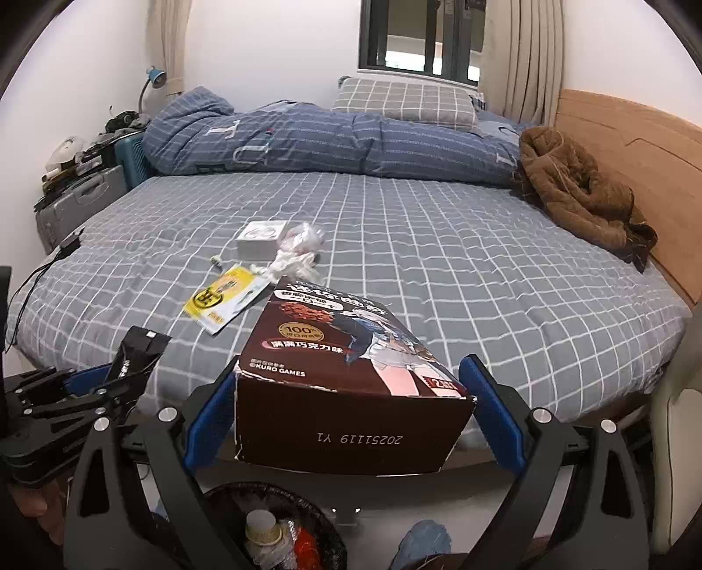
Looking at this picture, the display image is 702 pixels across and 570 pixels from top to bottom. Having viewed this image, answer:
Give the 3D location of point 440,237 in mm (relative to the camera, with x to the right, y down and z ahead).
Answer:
(165, -96, 513)

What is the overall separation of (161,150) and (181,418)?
1283mm

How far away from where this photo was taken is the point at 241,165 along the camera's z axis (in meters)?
0.889

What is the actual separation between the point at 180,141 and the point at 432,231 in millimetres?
1086

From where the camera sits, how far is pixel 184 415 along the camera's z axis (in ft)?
0.216

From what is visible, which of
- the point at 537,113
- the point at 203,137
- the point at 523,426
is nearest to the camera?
the point at 523,426

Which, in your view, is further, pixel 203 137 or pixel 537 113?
pixel 537 113

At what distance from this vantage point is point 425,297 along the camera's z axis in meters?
0.364

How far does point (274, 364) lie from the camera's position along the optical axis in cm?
8.1

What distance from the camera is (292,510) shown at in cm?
34.7

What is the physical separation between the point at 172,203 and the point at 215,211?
23.5 centimetres

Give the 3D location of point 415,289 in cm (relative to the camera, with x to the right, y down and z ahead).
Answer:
(8.1, 0.5, 37.4)

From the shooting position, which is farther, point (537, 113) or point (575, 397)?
point (537, 113)

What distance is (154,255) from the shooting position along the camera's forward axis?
15.79 inches

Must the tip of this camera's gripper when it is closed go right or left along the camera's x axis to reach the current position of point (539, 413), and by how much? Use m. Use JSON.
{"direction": "right", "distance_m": 0.057}

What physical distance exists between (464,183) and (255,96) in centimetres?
111.9

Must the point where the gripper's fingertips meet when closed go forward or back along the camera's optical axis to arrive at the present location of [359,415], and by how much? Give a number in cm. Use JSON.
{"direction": "back", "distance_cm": 5.2}

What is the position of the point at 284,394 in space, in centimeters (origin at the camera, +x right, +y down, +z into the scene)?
(-2.1, 3.1, 7.2)

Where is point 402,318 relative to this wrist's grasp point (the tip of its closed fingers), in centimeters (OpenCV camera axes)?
(5.2, 0.2, 19.0)

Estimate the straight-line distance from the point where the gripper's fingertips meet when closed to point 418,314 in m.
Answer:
0.214

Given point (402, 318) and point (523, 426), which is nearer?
point (523, 426)

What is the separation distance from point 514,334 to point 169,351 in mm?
426

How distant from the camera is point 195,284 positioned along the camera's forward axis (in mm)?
356

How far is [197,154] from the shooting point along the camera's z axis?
86.2cm

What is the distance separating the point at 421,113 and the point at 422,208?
0.531 m

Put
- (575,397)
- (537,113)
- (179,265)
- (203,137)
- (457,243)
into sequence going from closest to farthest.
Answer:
(575,397)
(179,265)
(457,243)
(203,137)
(537,113)

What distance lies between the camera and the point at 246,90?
1.047 m
